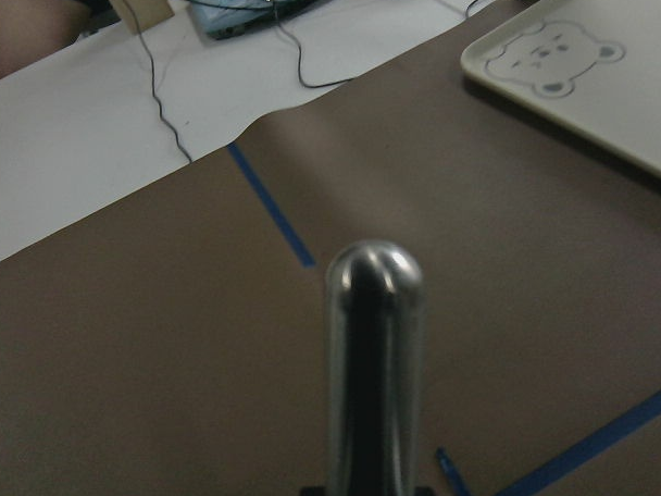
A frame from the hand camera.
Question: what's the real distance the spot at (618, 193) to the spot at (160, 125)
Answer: 534 millimeters

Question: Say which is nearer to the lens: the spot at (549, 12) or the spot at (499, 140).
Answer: The spot at (499, 140)

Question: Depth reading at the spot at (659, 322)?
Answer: 302 millimeters

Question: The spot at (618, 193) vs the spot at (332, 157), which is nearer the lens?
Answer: The spot at (618, 193)

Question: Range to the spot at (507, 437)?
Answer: 284 millimeters

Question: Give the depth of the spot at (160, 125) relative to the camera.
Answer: 658 millimeters

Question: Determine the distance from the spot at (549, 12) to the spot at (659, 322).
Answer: 353 millimeters

